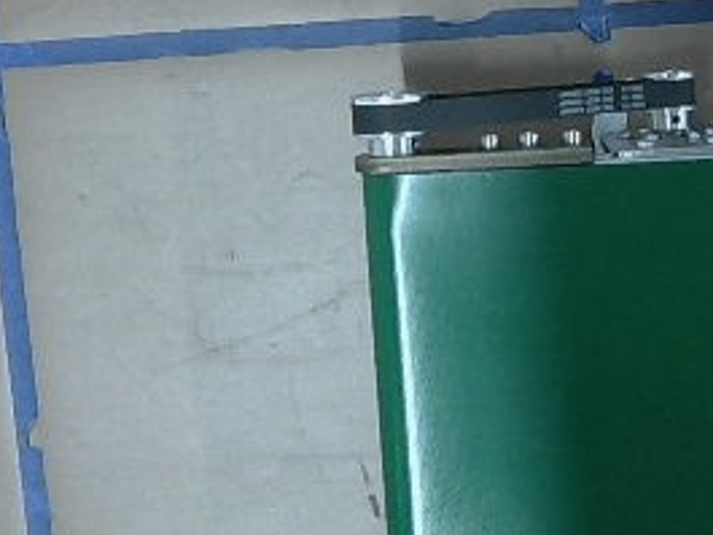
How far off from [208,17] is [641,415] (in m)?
0.225

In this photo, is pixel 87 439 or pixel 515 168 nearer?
pixel 515 168

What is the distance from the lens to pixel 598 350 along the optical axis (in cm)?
42.7

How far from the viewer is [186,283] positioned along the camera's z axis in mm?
517

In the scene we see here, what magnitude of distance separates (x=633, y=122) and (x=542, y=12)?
6.9 centimetres

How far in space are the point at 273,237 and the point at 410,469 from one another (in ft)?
0.385

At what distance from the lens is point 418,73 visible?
0.488 metres

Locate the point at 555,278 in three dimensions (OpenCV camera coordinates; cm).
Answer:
(6.8, 0.4, 42.3)

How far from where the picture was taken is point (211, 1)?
19.33 inches

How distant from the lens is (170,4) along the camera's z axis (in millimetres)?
493

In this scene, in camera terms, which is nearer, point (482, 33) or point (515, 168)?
point (515, 168)

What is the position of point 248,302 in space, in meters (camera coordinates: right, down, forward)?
(-0.043, 0.014, 0.516)

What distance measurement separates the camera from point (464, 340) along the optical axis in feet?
1.416

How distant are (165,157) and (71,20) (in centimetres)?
6.4

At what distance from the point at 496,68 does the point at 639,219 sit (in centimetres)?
10.1

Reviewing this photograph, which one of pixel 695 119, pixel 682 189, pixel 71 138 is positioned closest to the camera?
pixel 682 189

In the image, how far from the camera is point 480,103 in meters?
0.427

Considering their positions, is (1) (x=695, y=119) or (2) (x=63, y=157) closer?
(1) (x=695, y=119)

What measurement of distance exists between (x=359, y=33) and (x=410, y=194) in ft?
0.310

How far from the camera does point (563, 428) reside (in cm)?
43.4

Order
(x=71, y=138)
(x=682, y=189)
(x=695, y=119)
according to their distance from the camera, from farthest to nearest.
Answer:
(x=71, y=138) → (x=695, y=119) → (x=682, y=189)

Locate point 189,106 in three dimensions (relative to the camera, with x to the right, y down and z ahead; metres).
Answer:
(-0.066, -0.064, 0.501)

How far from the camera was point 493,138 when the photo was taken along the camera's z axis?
426mm
